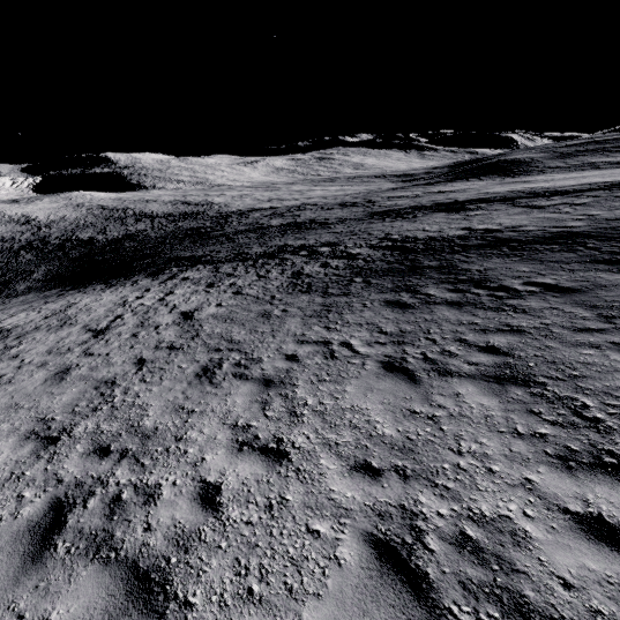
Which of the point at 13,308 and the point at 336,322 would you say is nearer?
the point at 336,322

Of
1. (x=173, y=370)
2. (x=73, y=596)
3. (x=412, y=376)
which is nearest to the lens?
(x=73, y=596)

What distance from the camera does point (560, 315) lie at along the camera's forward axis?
8495 millimetres

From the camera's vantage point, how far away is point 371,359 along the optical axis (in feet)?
25.9

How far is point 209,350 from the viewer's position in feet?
31.8

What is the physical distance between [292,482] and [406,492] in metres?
1.39

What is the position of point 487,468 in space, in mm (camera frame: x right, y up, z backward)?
(2126, -1897, -4624)

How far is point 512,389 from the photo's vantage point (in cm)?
615

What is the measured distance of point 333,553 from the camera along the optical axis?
375cm

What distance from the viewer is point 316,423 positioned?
5941mm

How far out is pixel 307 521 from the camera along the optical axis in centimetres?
415

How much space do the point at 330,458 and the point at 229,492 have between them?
139cm

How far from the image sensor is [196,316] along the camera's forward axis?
13.3 metres

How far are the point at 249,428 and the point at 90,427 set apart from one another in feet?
10.0

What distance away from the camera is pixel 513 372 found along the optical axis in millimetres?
6653

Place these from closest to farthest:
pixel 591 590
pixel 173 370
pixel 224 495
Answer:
pixel 591 590, pixel 224 495, pixel 173 370

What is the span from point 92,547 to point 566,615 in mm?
4524

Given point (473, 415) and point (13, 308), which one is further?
point (13, 308)

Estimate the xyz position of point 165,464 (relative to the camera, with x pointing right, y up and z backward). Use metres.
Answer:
(-2.10, -2.23, -5.32)

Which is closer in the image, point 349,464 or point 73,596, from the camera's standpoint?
point 73,596

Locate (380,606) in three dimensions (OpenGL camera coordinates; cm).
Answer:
(59, -251, -324)

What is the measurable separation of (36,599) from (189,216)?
81329 millimetres

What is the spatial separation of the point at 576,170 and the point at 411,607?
7181 centimetres
